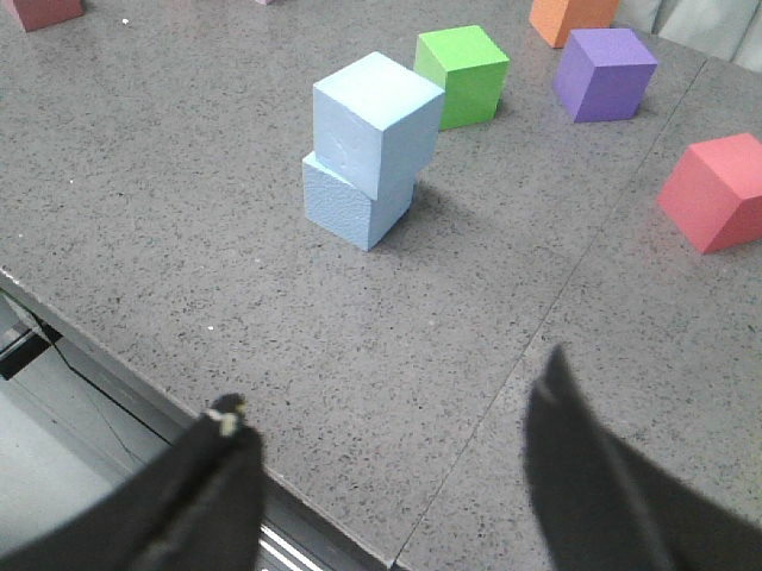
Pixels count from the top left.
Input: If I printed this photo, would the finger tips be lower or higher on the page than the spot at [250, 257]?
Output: lower
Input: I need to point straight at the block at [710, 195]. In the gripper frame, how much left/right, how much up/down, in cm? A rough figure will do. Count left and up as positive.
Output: [-24, -3]
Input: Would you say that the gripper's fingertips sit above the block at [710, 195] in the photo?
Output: no
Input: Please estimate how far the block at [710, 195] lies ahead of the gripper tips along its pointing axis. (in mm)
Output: 337
